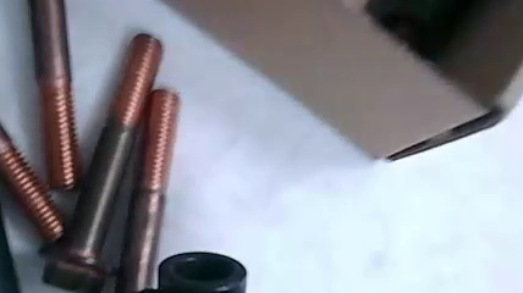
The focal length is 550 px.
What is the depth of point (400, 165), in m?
0.177
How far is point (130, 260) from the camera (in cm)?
14.9
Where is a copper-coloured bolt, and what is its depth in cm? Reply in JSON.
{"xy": [73, 267], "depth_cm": 14.1}
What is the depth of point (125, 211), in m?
0.158
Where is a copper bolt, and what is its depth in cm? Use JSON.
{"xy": [147, 209], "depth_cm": 15.2}
